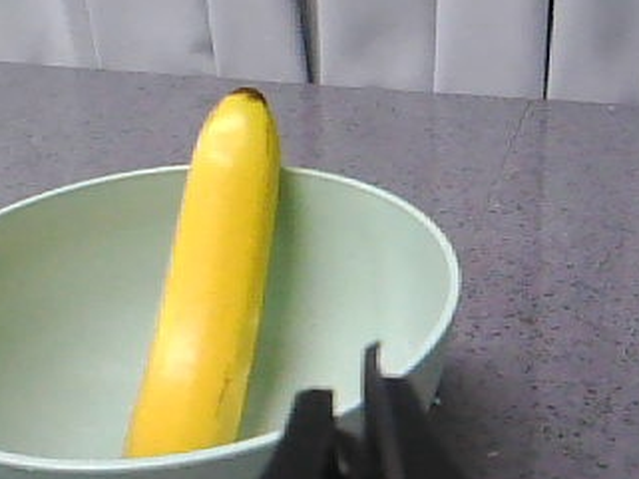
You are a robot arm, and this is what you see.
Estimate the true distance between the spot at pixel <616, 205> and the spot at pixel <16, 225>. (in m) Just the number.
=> 0.361
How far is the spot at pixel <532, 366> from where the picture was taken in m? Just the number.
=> 0.454
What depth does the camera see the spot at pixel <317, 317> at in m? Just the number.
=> 0.426
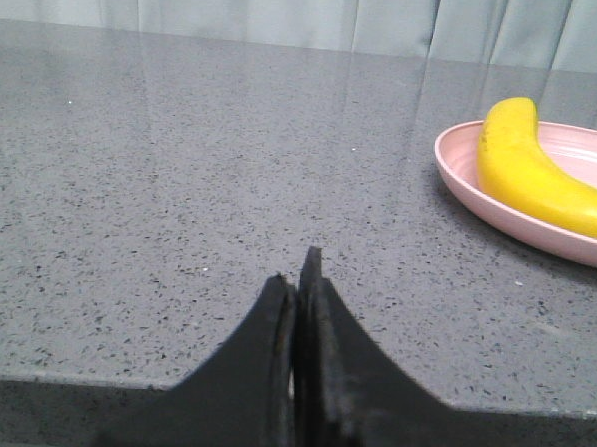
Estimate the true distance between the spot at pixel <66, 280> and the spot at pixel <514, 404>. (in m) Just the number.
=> 0.195
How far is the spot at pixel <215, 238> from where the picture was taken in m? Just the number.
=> 0.266
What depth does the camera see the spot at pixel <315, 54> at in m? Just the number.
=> 0.693
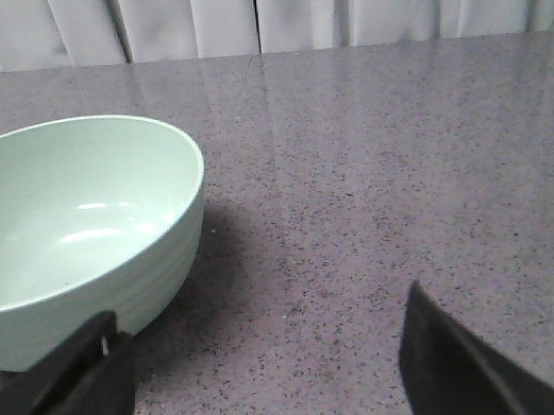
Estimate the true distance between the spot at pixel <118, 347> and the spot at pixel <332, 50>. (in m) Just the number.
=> 0.672
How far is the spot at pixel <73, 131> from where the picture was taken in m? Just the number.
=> 0.387
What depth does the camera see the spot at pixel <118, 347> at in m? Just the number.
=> 0.105
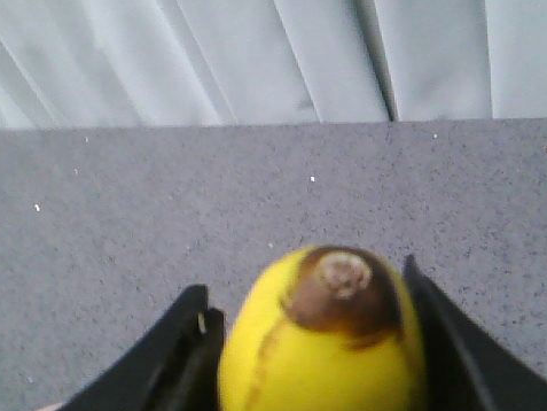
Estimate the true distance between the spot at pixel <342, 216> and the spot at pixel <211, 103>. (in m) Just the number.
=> 0.270
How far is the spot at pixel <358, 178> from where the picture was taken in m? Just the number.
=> 0.559
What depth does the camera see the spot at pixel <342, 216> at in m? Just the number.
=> 0.526
